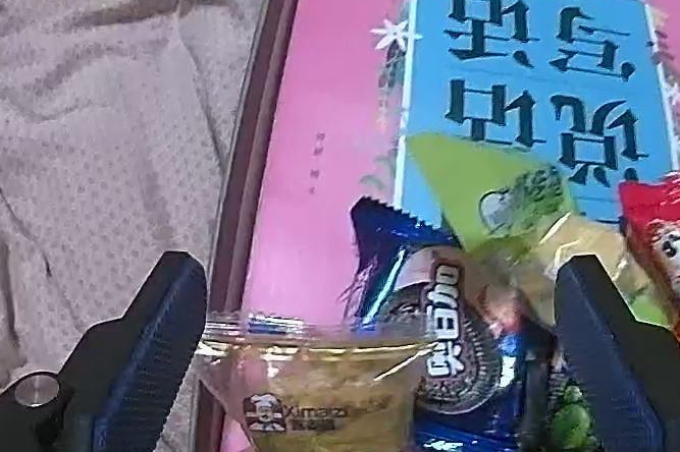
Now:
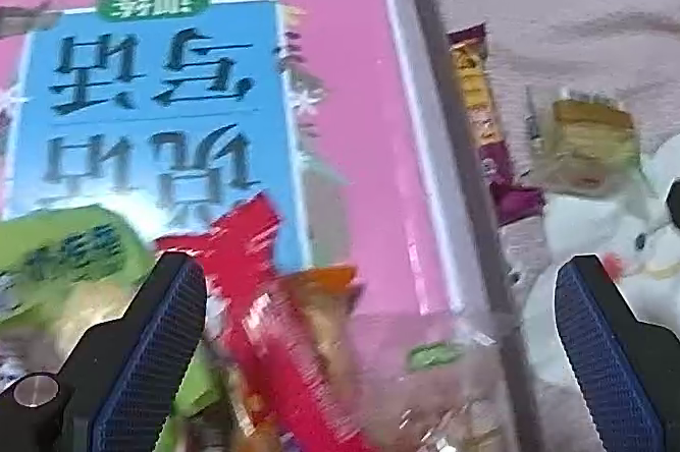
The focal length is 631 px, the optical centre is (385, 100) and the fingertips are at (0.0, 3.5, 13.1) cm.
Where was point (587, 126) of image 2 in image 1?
out of view
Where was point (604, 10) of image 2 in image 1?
out of view
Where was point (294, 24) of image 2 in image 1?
[661, 25]
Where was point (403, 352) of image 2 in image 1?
out of view
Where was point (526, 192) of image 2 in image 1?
out of view
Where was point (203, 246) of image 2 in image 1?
[668, 197]
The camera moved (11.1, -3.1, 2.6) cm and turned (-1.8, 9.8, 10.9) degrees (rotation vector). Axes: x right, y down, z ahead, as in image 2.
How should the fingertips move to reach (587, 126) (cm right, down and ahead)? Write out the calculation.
In image 1: out of view, so can't triangulate
Depth ≈ 23.3 cm
Right of the camera ≈ 7.7 cm
Down from the camera ≈ 1.0 cm
From the fingertips = (right, down, depth) − fingertips = (7.7, 1.0, 23.3) − (0.0, 3.5, 13.1) = (7.7, -2.5, 10.2) cm
If I closed now, would that point be between the fingertips? no
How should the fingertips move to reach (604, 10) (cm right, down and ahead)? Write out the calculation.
In image 1: out of view, so can't triangulate
Depth ≈ 29.2 cm
Right of the camera ≈ 10.6 cm
Down from the camera ≈ -4.4 cm
From the fingertips = (right, down, depth) − fingertips = (10.6, -4.4, 29.2) − (0.0, 3.5, 13.1) = (10.6, -7.9, 16.1) cm
If I closed now, would that point be between the fingertips? no
